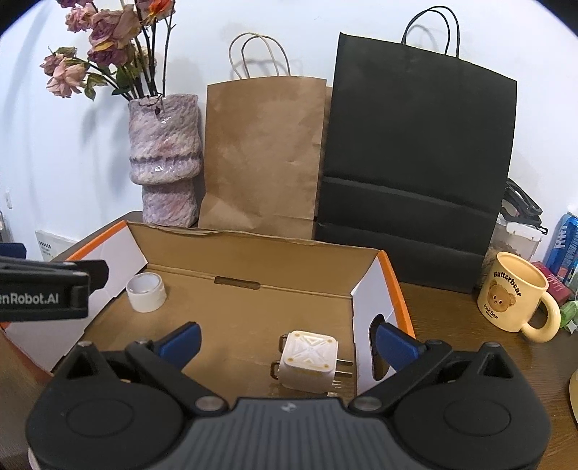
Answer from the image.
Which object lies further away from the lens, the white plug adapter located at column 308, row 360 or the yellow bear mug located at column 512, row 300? the yellow bear mug
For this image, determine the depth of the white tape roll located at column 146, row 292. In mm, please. 252 millimeters
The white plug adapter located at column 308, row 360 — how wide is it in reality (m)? 0.042 meters
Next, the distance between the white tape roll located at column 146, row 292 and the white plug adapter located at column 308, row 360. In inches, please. 7.1 inches
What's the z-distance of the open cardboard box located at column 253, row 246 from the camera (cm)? 29.8 centimeters
